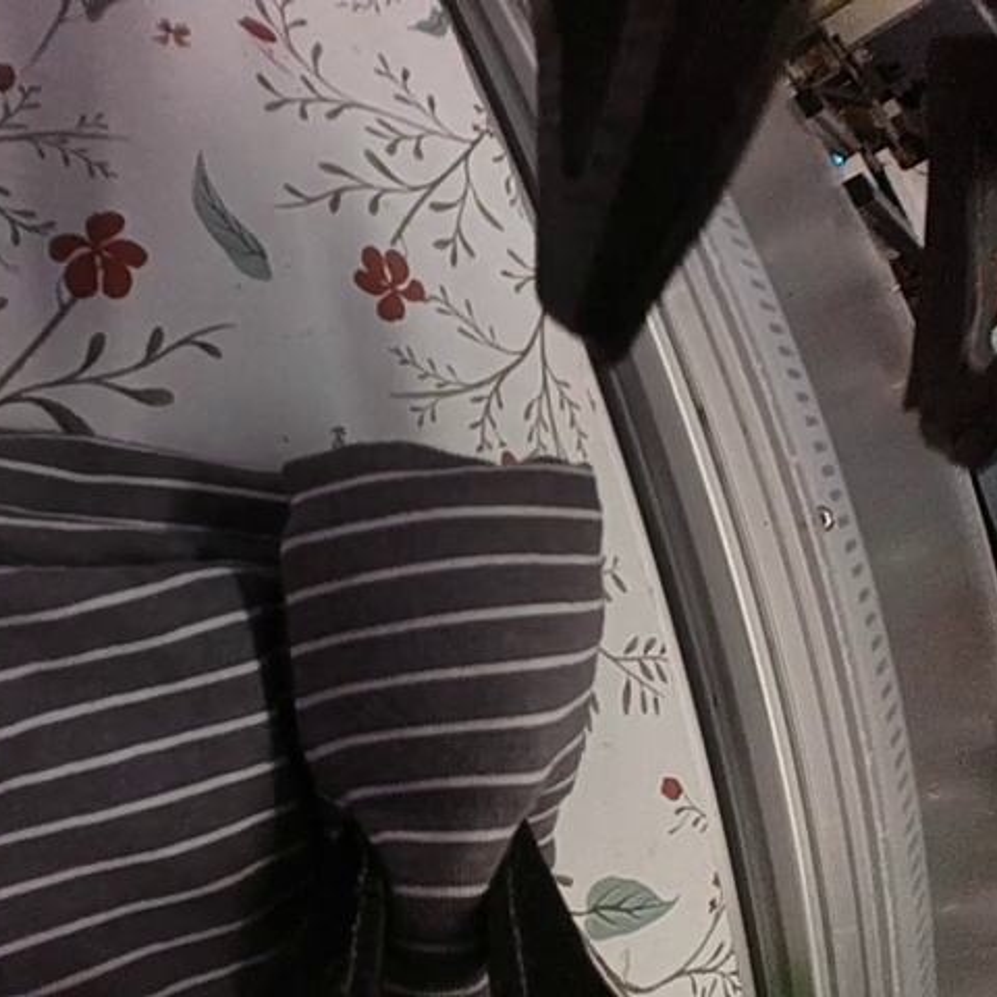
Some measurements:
Question: From the tips of the fingers, how far forward along the approach axis is the striped cloth at 443,576 (centimetres)?
Answer: approx. 0.7 centimeters

Question: From the wrist cam's point of view, where is the striped cloth at 443,576 relative to the gripper's aim, horizontally and vertically (centimetres)?
Answer: right 0.1 centimeters, up 4.3 centimeters

